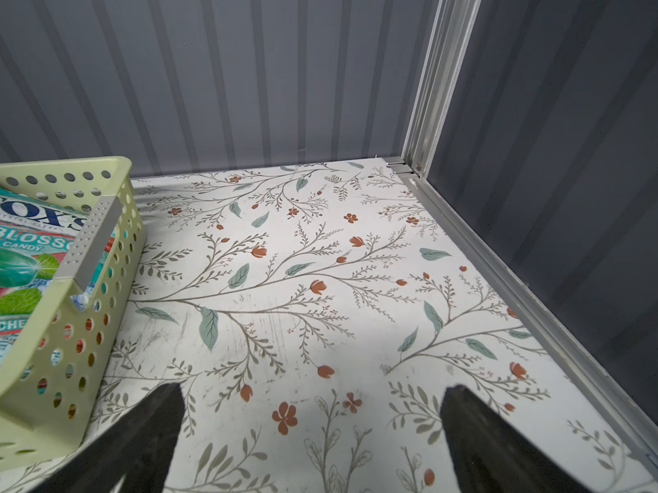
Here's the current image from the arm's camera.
How far from the camera would you say pixel 377,182 is?

Measured from the camera, pixel 377,182 is 39.9 centimeters away.

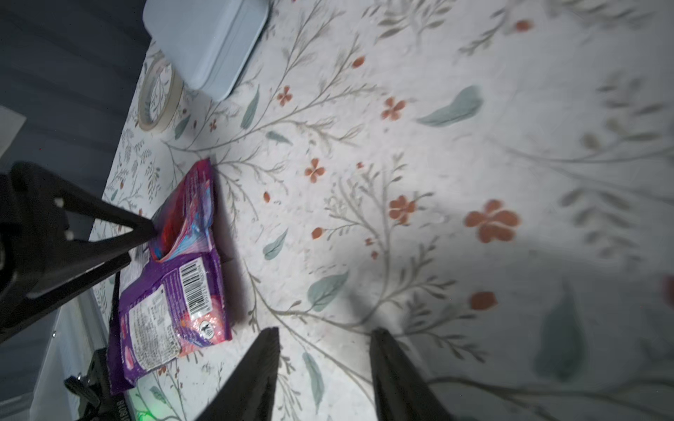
How far from the camera would you say pixel 359,260 is?

Measured from the camera, pixel 359,260 is 12.1 centimeters away.

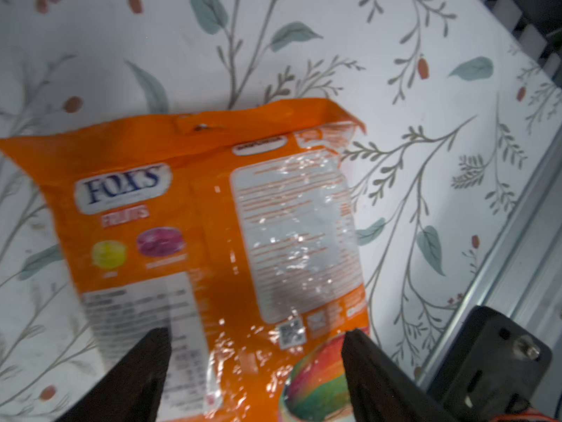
How far from the camera would you say pixel 284,362 is?

Measured from the camera, pixel 284,362 is 10.7 centimeters away.

